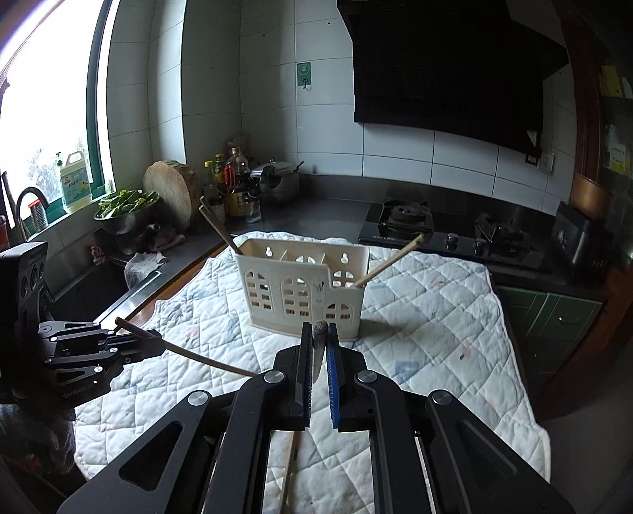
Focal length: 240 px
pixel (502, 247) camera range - 27.5 inches
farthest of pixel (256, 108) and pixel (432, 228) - pixel (256, 108)
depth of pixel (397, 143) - 37.4 inches
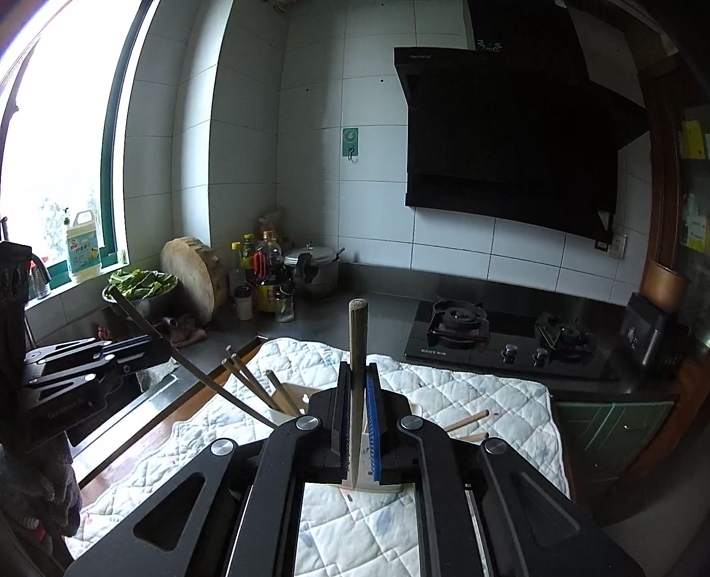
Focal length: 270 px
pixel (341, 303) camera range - 41.8 inches
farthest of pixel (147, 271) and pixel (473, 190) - pixel (473, 190)
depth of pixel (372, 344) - 30.9 inches
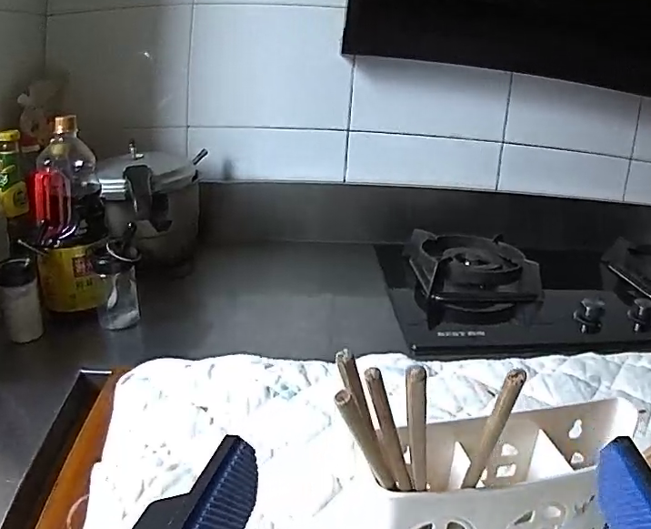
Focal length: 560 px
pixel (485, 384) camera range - 24.3 inches
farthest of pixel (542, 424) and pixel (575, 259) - pixel (575, 259)
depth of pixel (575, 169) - 45.2 inches
